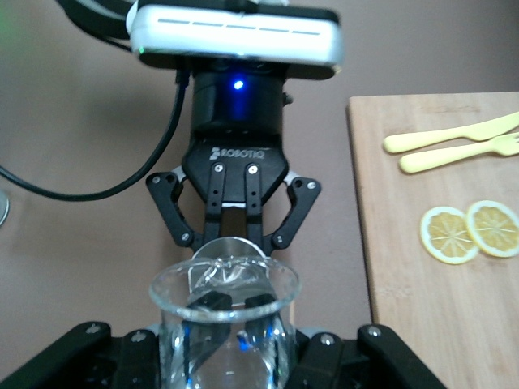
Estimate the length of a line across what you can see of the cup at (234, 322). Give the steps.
True size ≈ 4.8 cm
Edge pixels: (161, 322), (291, 322)
Apparent size = 291 − 161 = 130 px
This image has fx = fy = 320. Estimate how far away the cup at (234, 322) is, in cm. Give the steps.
Distance from the camera = focal length × true size ÷ apparent size = 320 × 4.8 ÷ 130 = 11.8 cm
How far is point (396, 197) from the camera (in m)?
0.332
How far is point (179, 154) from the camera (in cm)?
39.1
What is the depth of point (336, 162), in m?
0.374
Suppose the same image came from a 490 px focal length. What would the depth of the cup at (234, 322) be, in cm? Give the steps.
Distance from the camera = focal length × true size ÷ apparent size = 490 × 4.8 ÷ 130 = 18.1 cm
